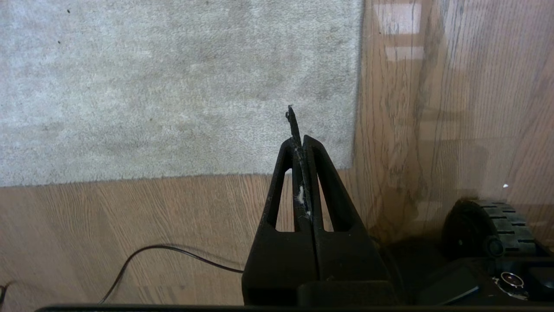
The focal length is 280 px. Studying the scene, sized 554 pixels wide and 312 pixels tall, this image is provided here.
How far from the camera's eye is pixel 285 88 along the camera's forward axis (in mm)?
428

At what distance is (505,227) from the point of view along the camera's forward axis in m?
0.412

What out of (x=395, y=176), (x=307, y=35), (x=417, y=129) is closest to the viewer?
(x=307, y=35)

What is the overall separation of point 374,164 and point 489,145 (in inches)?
7.67

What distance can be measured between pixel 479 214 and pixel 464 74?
225mm

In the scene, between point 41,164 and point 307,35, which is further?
point 41,164

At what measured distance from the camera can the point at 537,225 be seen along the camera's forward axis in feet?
1.770

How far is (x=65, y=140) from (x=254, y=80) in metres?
0.353

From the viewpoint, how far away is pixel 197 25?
400mm

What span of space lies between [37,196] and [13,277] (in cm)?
26.0

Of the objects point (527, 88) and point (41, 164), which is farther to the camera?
point (41, 164)

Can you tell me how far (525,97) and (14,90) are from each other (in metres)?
0.824

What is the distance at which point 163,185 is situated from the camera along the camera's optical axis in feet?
1.711

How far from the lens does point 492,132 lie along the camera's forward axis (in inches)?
18.19

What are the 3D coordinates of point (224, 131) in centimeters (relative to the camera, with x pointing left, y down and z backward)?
(8.5, -4.6, -46.5)

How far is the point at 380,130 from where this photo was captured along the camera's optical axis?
0.468 meters

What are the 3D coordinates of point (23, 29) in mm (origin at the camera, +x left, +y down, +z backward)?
(376, -193, -413)

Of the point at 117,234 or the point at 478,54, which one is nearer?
the point at 478,54

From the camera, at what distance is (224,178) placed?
510 mm

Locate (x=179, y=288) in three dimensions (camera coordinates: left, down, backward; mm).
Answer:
(220, 294, -635)

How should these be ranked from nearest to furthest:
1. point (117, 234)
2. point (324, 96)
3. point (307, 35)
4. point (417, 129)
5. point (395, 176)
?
point (307, 35)
point (324, 96)
point (417, 129)
point (395, 176)
point (117, 234)

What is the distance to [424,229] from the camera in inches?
21.60

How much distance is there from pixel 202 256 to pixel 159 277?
4.93 inches
